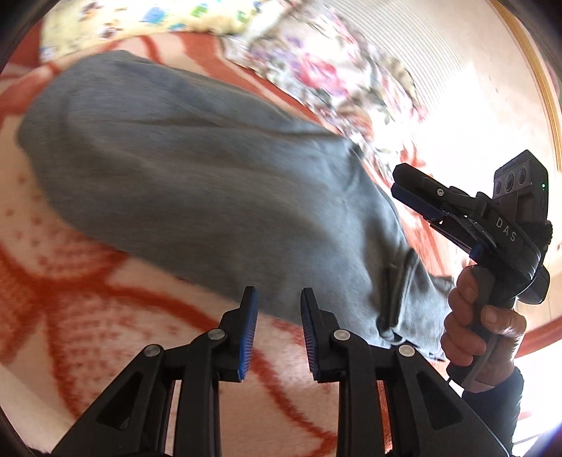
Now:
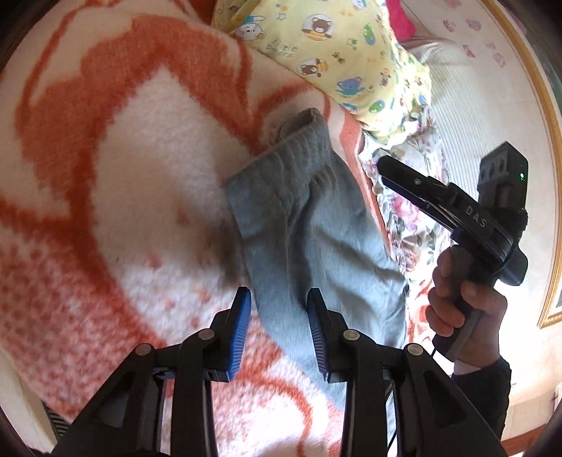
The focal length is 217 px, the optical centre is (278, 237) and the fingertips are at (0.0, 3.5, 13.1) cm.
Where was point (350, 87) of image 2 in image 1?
[155, 16]
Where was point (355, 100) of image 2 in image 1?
[176, 20]
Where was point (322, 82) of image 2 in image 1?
[127, 30]
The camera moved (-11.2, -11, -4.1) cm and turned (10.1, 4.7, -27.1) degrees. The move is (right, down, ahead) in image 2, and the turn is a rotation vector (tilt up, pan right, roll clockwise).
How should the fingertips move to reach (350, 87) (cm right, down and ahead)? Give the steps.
In image 1: (155, 16)
Lens distortion: too large to triangulate
Depth ≈ 20.1 cm
Right of the camera ≈ 8.5 cm
Down from the camera ≈ -17.8 cm
Offset = (right, down, depth) - fingertips = (8.5, -17.8, 20.1) - (0.0, 3.5, 13.1) = (8.5, -21.3, 7.0) cm
Between the fingers? no
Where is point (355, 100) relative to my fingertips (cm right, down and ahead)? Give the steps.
In image 1: (176, 20)
Lens distortion: too large to triangulate
Depth ≈ 22.7 cm
Right of the camera ≈ 10.0 cm
Down from the camera ≈ -17.7 cm
Offset = (right, down, depth) - fingertips = (10.0, -17.7, 22.7) - (0.0, 3.5, 13.1) = (10.0, -21.2, 9.6) cm
Between the fingers? no
